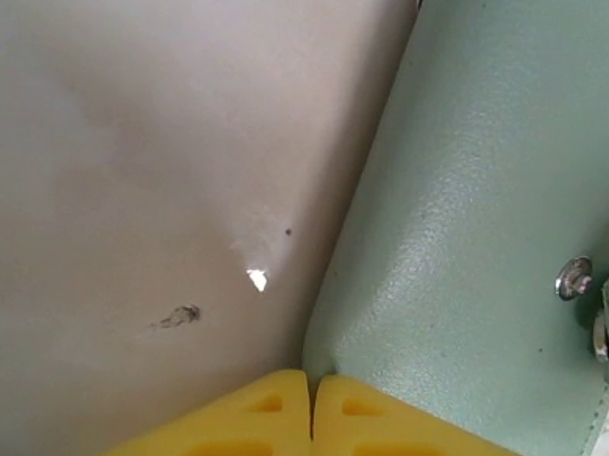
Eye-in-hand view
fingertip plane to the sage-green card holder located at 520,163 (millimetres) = 12
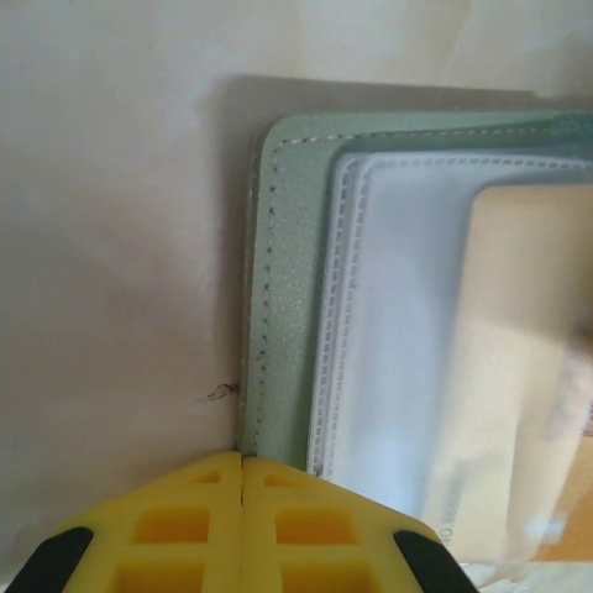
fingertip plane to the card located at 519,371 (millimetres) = 9
